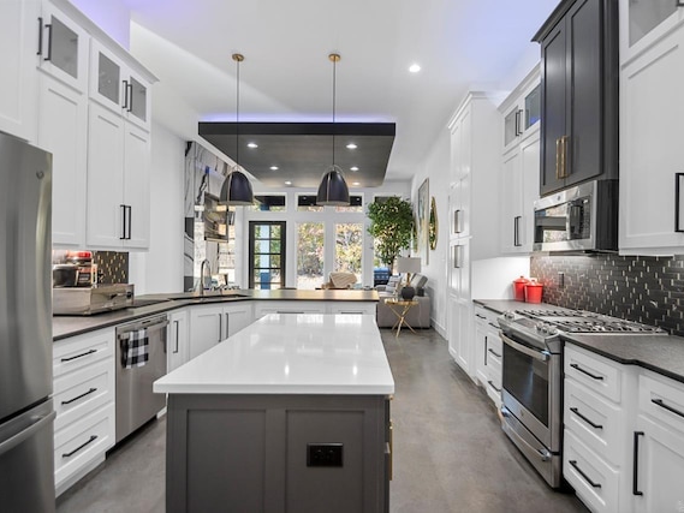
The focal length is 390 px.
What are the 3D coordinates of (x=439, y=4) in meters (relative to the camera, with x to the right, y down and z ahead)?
(0.74, -1.92, 2.98)

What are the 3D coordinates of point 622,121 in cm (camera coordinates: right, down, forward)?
(148, -71, 204)

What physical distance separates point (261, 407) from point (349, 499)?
0.42 metres

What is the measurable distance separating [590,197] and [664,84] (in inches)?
24.8

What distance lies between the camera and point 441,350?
546 cm

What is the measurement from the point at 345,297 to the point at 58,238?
8.45ft

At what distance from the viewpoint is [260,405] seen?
134 cm

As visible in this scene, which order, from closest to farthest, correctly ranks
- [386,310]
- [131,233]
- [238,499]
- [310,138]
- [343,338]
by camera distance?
[238,499]
[343,338]
[131,233]
[310,138]
[386,310]

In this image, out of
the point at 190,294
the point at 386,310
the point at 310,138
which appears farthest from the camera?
the point at 386,310

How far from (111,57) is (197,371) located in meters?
2.49

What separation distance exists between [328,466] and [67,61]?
2.65 meters

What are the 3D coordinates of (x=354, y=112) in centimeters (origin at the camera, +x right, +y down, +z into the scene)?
(17, -193, 526)

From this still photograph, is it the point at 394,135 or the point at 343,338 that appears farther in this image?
the point at 394,135

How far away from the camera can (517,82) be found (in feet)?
13.5

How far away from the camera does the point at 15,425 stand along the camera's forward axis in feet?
5.15

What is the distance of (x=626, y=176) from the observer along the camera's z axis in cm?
202

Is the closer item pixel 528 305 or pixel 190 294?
pixel 528 305

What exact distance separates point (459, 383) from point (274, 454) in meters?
3.11

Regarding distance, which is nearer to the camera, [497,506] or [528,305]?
[497,506]

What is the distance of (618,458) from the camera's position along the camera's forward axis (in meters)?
1.69

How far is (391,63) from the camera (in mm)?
3906

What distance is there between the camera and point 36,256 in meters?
1.68

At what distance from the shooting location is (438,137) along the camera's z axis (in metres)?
6.45
